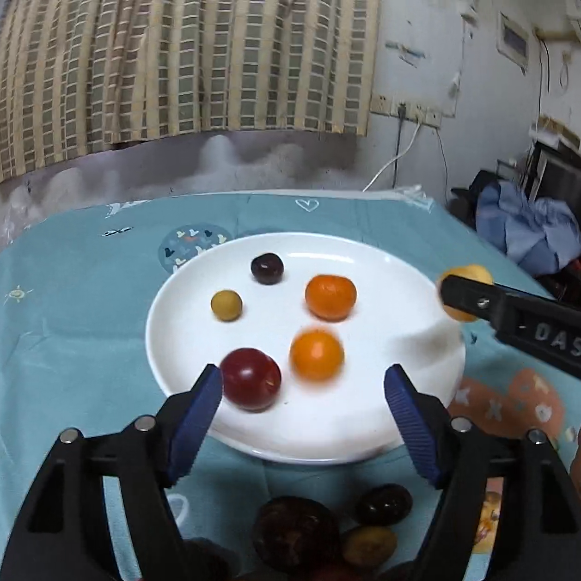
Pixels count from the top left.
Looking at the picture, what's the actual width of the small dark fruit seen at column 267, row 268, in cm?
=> Something like 3 centimeters.
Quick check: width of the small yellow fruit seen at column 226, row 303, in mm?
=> I'd put it at 26 millimeters.
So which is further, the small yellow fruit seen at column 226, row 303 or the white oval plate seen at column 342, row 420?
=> the small yellow fruit
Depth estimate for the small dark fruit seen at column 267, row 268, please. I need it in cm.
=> It's roughly 27 centimeters from the lens.
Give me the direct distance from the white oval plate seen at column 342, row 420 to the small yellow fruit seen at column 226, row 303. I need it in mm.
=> Around 127 millimeters, point to point.
